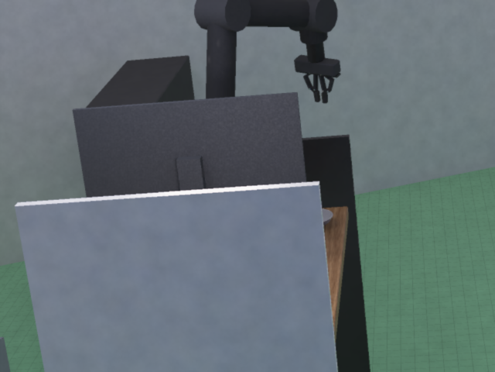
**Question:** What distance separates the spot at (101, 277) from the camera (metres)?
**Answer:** Roughly 2.39 meters.

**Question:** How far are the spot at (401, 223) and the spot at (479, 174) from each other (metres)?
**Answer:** My estimate is 0.69 meters.

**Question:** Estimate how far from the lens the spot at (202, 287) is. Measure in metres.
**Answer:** 2.38 meters, roughly.

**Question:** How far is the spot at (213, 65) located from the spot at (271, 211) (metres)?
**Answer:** 0.77 meters or so.

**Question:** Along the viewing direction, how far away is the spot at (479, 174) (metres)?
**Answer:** It's roughly 5.87 meters from the lens.

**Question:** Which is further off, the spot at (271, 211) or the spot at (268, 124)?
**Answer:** Probably the spot at (268, 124).

